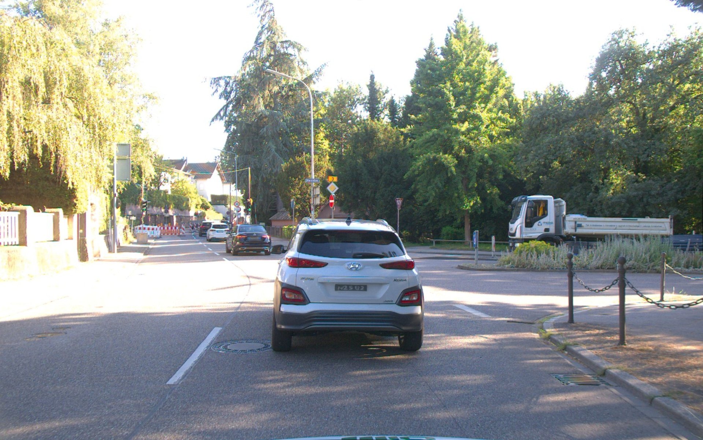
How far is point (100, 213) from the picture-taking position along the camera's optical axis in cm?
2868

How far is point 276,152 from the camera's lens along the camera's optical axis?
66.6 m

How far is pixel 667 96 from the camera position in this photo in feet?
108

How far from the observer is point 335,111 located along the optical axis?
78604 millimetres

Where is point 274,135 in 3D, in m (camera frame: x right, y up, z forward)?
(-9.47, 8.75, 67.55)

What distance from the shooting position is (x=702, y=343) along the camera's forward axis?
723 centimetres

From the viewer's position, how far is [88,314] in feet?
31.5

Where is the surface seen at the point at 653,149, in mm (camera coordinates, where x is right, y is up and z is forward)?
(16696, 3595, 33311)

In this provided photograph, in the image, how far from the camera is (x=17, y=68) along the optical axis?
13.3 meters

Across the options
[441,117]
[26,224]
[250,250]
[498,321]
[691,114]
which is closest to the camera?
[498,321]

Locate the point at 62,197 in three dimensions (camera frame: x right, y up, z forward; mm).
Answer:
(-9892, 600, 19849)

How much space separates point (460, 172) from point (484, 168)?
175cm

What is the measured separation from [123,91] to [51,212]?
18526mm

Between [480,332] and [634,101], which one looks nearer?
[480,332]

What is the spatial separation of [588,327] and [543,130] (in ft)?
97.7

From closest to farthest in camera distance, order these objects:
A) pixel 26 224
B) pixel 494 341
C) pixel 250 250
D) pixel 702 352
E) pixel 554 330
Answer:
1. pixel 702 352
2. pixel 494 341
3. pixel 554 330
4. pixel 26 224
5. pixel 250 250

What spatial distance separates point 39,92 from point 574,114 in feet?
95.2

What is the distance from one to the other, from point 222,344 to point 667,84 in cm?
3281

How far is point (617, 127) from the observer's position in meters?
33.6

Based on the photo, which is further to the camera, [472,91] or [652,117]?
[472,91]

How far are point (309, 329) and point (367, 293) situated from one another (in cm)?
72

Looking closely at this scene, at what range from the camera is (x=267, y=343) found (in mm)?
6872

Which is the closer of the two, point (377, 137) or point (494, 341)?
point (494, 341)
